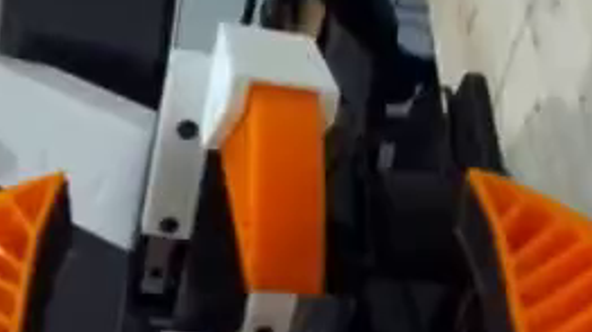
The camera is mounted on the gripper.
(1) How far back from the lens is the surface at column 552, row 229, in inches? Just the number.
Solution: 6.2
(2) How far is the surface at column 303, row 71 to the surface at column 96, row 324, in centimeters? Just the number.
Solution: 226.9
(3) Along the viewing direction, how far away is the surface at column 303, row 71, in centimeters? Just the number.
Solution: 25.4
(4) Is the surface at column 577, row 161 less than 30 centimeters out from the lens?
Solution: no
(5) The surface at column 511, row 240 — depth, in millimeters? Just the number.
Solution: 160
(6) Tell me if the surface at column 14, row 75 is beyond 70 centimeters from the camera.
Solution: no
